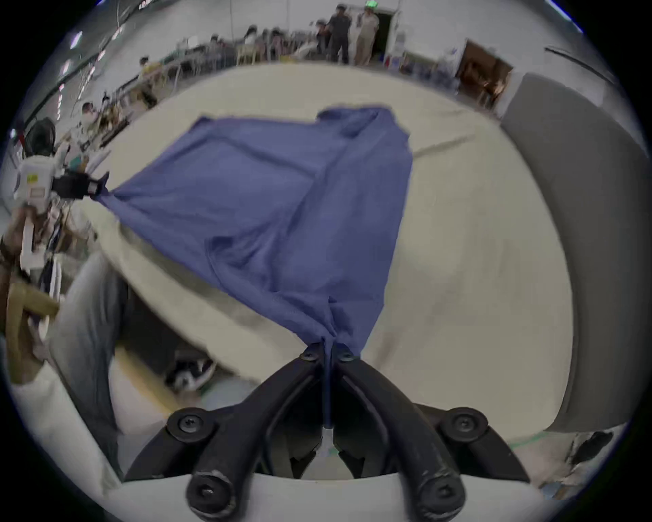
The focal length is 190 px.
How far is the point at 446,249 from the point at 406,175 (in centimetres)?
14.0

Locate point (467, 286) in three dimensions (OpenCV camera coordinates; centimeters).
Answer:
(18.5, 3.3, 20.7)

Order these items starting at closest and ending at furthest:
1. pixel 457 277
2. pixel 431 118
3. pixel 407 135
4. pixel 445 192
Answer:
1. pixel 457 277
2. pixel 445 192
3. pixel 407 135
4. pixel 431 118

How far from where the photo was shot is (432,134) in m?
0.387

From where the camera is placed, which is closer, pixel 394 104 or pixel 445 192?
pixel 445 192

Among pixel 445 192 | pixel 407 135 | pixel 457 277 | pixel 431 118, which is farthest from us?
pixel 431 118

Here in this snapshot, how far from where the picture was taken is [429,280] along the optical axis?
0.211 meters

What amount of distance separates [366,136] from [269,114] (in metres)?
0.272

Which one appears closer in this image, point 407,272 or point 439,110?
point 407,272

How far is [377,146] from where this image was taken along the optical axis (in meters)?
0.295

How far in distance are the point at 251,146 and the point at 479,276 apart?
1.391 ft

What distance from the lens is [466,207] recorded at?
27.1cm

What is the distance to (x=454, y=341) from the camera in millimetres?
179

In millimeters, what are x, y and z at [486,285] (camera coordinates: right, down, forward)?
(226, 34, 208)

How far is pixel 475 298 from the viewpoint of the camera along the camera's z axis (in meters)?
0.200

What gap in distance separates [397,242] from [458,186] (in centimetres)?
21.2

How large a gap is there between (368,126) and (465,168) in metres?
0.237

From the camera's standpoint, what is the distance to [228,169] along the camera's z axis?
0.913 feet

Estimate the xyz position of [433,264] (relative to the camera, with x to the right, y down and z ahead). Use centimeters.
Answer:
(13.6, 0.4, 22.0)

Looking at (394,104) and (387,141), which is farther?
(394,104)

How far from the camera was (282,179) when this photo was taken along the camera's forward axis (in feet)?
0.872

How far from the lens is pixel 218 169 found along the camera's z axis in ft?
0.875

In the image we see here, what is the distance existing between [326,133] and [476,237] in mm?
320
